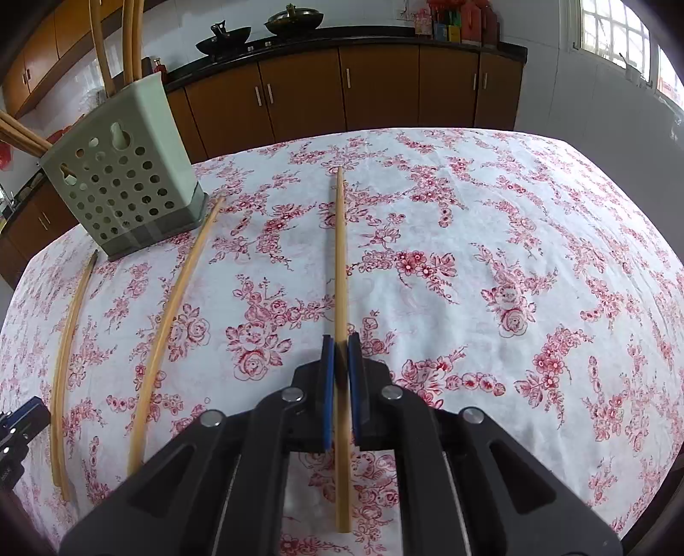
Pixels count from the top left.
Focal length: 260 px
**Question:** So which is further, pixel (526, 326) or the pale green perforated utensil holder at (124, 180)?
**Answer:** The pale green perforated utensil holder at (124, 180).

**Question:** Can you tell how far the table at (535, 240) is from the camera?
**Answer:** About 164mm.

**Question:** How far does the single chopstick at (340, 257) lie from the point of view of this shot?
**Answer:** About 164mm.

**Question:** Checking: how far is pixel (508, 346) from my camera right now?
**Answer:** About 118mm.

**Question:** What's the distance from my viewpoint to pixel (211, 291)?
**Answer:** About 160mm.

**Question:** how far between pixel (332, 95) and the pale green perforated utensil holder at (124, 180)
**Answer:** About 1227mm.

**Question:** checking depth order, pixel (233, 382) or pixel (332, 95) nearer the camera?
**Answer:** Pixel (233, 382).

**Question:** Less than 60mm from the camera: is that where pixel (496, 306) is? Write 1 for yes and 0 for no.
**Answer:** 0

